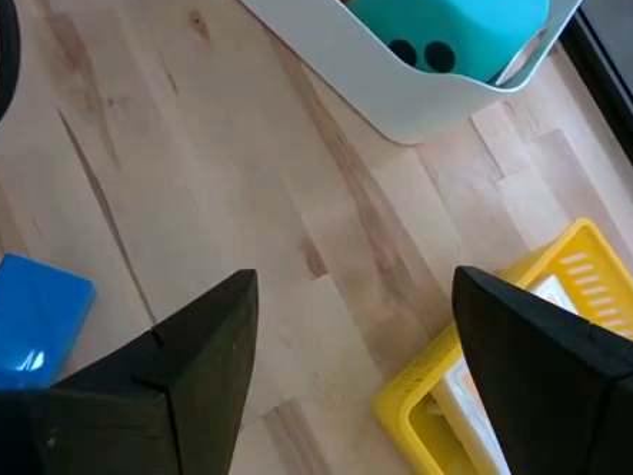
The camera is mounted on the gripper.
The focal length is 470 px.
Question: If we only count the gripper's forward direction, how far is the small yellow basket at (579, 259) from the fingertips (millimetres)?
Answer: about 133 millimetres

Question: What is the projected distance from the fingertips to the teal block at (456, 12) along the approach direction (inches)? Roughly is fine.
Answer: about 5 inches

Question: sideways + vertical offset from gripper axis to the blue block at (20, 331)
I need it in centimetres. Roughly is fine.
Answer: left: 12 centimetres / down: 4 centimetres

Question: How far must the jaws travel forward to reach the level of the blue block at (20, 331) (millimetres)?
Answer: about 40 millimetres

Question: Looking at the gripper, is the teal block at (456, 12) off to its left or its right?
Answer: right

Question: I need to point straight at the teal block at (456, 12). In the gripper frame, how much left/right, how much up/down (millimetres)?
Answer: right: 50 millimetres / up: 68 millimetres

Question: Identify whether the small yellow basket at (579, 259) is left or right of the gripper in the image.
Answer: right

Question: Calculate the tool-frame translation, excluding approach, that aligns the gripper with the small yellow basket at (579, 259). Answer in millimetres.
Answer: right: 130 millimetres / down: 56 millimetres

